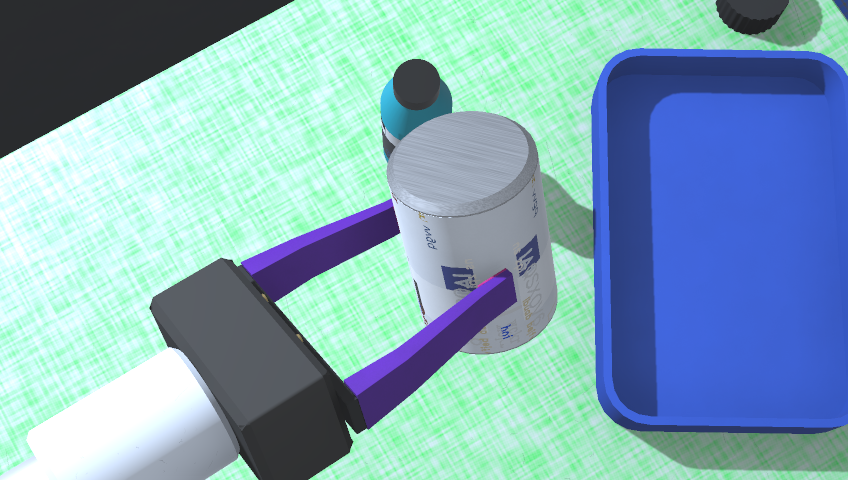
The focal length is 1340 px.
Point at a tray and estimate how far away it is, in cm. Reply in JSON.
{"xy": [721, 241], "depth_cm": 95.6}
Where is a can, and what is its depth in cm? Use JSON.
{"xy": [475, 221], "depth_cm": 62.5}
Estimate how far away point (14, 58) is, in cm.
150.4
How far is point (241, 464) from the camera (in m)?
0.92
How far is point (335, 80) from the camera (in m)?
0.99
